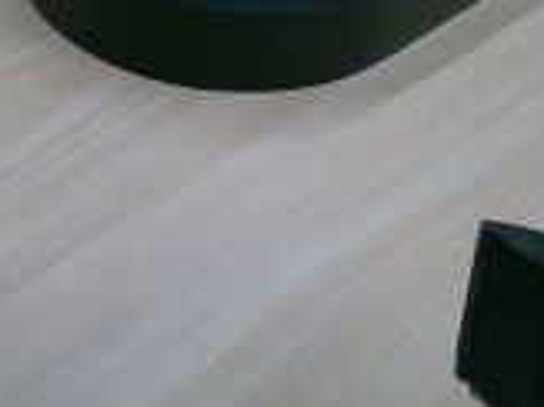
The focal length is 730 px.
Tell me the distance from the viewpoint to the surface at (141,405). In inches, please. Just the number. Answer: 6.3
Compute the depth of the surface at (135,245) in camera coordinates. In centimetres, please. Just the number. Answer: 18.7
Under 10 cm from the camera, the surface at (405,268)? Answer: no
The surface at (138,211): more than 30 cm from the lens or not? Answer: no
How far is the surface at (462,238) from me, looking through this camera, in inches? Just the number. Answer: 8.2
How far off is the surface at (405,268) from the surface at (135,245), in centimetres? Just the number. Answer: 7.0
